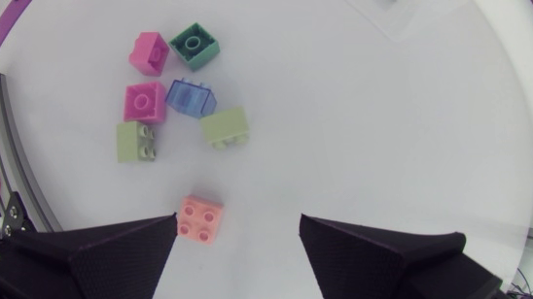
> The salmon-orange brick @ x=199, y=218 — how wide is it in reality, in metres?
0.032 metres
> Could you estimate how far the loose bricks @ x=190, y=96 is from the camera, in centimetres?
15.4 centimetres
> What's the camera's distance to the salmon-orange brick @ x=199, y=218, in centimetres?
16.3 centimetres
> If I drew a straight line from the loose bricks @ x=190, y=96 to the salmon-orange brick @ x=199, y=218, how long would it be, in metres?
0.092 metres
